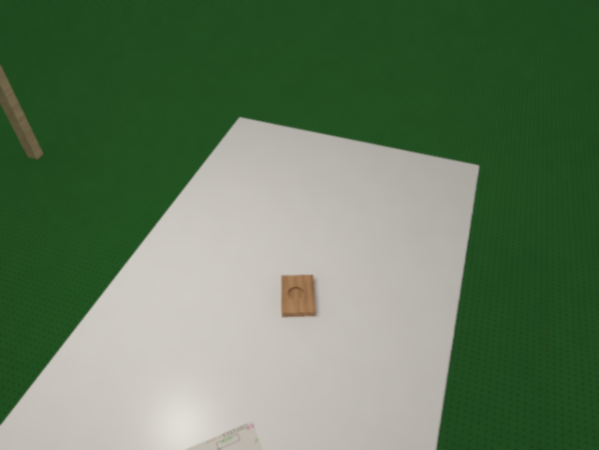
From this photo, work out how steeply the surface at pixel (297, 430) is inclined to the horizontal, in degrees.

0

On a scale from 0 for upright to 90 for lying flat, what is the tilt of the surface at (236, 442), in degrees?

90

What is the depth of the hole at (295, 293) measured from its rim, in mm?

6

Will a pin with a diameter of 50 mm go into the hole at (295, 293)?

No.

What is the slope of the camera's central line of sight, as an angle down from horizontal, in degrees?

46

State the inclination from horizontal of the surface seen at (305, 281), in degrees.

0

